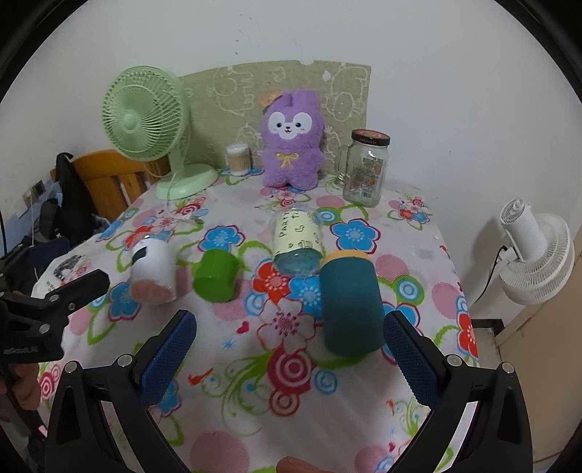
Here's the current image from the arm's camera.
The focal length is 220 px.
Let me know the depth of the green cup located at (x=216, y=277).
~9.1 in

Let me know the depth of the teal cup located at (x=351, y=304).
~7.8 in

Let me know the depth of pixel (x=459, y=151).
~15.4 in

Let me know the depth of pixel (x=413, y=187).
~18.9 in

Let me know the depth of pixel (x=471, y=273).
~24.2 in

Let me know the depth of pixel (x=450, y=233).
~21.5 in

